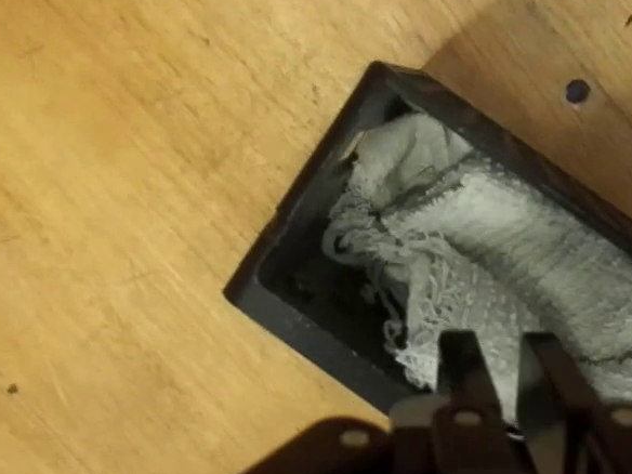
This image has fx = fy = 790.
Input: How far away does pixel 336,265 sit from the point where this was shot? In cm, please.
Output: around 27.5 centimeters
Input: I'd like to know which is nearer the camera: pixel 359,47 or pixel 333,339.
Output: pixel 333,339
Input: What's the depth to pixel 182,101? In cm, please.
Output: around 36.1 centimeters
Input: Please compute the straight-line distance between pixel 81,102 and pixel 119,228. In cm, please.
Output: around 6.0 centimeters
